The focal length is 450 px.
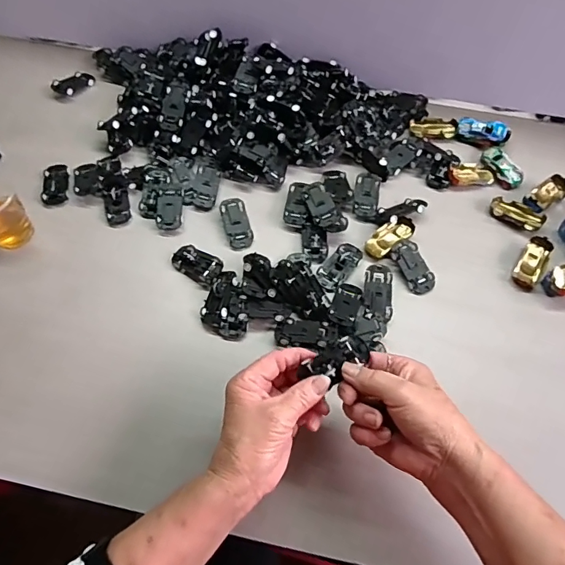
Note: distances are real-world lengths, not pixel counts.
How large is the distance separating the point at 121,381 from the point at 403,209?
37.6cm

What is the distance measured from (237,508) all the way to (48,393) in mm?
264

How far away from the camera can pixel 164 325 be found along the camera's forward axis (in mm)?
493

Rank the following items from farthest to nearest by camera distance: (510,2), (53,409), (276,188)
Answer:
(510,2), (276,188), (53,409)

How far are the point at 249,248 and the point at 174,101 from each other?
0.736ft

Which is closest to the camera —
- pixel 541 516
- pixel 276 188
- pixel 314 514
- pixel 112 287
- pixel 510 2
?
pixel 541 516

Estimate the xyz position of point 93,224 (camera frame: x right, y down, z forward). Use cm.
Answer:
(-22.9, -7.0, 54.2)

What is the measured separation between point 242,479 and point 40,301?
338mm

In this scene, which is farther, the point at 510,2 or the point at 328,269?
the point at 510,2

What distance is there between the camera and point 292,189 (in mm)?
562

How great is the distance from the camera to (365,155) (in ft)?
1.948

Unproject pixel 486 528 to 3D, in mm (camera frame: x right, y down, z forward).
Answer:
(138, 168, 306)

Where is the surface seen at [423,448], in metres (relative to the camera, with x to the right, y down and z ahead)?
(0.104, 0.123, 0.333)

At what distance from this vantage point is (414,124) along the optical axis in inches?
24.80

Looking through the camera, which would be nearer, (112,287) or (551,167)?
(112,287)

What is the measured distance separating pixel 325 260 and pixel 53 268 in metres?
0.322

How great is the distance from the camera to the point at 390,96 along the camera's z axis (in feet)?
2.118

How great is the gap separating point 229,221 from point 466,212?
0.965 feet

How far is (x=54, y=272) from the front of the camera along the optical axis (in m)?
0.530

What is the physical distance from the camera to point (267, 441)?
33.7cm

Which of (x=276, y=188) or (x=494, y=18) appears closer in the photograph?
(x=276, y=188)

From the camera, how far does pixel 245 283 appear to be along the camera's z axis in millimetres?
487

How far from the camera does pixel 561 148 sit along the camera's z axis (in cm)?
61.9
